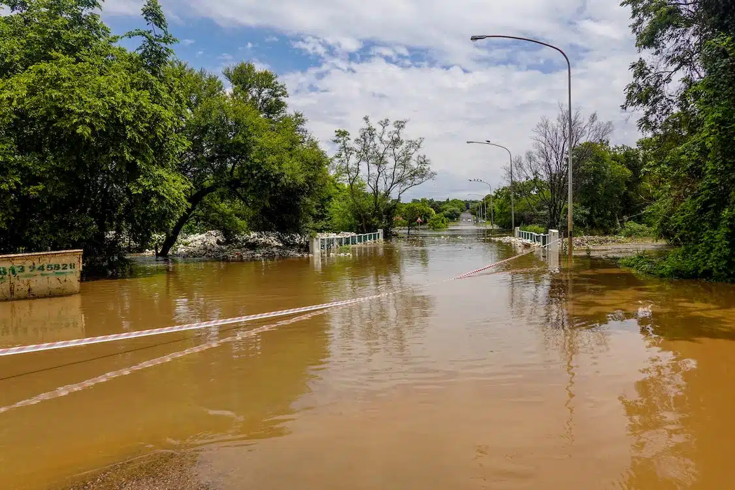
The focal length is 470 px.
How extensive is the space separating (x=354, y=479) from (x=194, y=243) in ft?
102

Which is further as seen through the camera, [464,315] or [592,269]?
[592,269]

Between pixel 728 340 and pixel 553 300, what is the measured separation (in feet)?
12.8

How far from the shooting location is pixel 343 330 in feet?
27.2

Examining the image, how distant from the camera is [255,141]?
24891mm

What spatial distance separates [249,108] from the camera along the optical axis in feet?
86.1

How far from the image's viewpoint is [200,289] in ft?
45.9

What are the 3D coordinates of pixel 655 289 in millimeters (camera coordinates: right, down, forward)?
(7248, 1109, 11828)

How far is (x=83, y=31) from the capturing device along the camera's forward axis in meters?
18.2

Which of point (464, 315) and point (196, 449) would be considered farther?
point (464, 315)

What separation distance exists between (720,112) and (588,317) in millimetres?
7767

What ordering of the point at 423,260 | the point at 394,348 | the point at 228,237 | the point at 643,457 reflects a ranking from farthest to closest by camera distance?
the point at 228,237 > the point at 423,260 > the point at 394,348 > the point at 643,457

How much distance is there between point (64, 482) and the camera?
11.6 ft

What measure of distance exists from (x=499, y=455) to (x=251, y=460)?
2.01 metres

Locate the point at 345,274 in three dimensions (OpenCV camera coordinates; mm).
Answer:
(-820, 1098, 17359)

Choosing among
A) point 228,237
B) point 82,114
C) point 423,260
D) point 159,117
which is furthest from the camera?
point 228,237

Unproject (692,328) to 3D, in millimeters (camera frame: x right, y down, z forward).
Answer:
(5395, 1381, 7797)

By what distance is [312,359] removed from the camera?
259 inches

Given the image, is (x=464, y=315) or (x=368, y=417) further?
(x=464, y=315)

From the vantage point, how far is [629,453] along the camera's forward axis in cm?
379

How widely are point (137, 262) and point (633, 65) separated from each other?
24455 mm

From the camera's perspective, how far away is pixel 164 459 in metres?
3.86

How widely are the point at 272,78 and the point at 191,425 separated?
129ft
